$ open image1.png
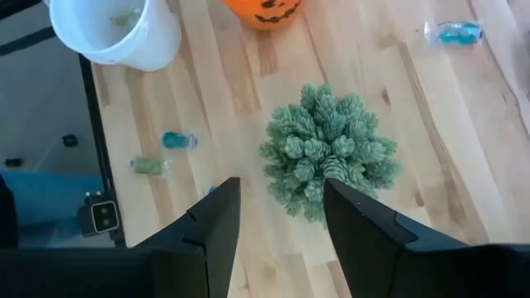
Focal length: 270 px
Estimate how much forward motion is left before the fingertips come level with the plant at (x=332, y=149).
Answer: 0.147 meters
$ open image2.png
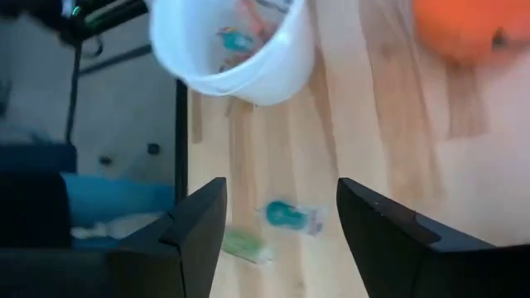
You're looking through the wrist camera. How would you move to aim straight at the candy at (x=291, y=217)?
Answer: right 0.018 meters; down 0.107 meters
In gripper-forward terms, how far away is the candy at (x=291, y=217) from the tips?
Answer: 0.136 meters
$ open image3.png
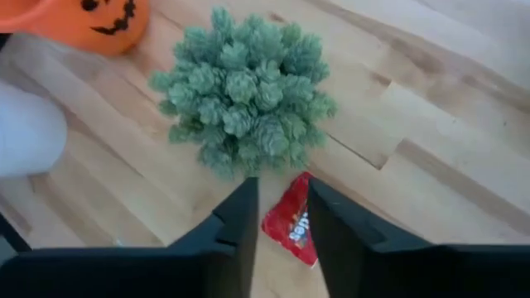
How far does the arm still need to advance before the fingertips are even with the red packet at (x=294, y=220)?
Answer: 0.151 meters
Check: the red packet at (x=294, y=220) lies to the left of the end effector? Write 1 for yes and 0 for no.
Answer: 0
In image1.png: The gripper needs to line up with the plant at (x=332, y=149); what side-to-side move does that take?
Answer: right 0.055 meters
